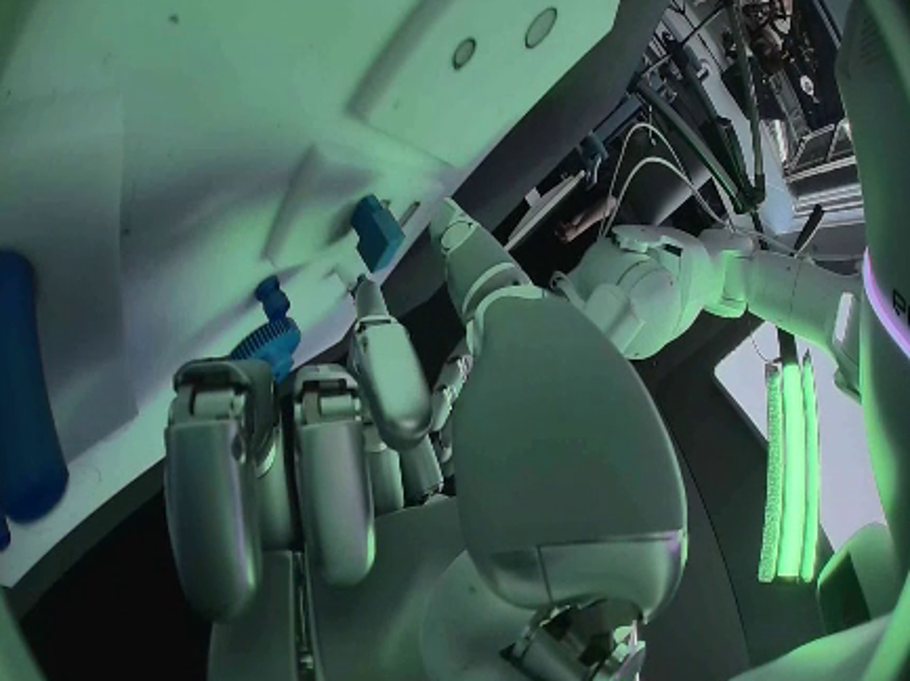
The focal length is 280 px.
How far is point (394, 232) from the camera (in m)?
0.130
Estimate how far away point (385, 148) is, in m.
0.121
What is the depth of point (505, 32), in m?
0.096
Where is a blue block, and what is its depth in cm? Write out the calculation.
Pixel: (381, 234)
Endpoints: (357, 244), (394, 219)
Span in the image = √((394 - 357)² + (244 - 219)²) = 45 px
True span ≈ 2.2 cm
Depth = focal length × true span / span in the image = 280 × 2.2 / 45 = 13.7 cm
